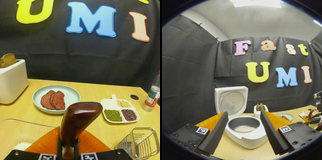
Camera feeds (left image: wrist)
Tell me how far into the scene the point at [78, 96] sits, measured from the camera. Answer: 43.5 centimetres
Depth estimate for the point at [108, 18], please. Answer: 57.8 centimetres
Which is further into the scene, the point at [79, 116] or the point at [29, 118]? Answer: The point at [29, 118]
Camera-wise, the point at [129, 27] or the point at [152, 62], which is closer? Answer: The point at [129, 27]
